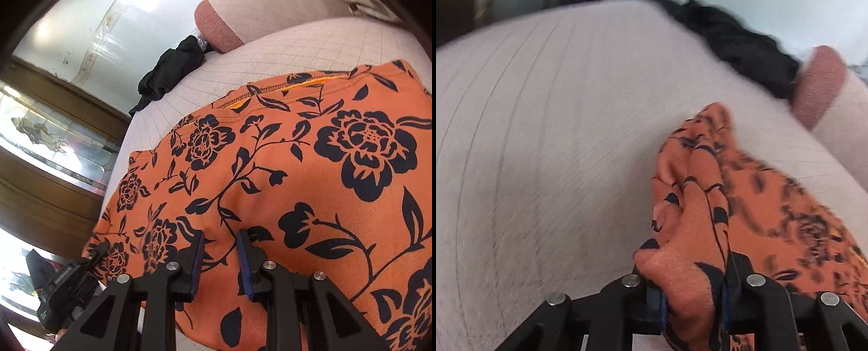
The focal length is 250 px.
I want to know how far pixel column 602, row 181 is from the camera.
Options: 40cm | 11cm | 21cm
21cm
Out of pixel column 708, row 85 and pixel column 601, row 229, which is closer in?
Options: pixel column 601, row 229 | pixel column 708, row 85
pixel column 601, row 229
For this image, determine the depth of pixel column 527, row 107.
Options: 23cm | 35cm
23cm
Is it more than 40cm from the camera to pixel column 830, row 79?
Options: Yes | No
Yes
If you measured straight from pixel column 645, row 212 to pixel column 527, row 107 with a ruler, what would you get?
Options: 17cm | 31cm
17cm
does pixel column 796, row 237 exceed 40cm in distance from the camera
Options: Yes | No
No
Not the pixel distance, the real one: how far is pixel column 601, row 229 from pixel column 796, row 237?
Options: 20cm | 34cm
20cm
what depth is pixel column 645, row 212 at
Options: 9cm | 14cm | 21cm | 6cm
21cm
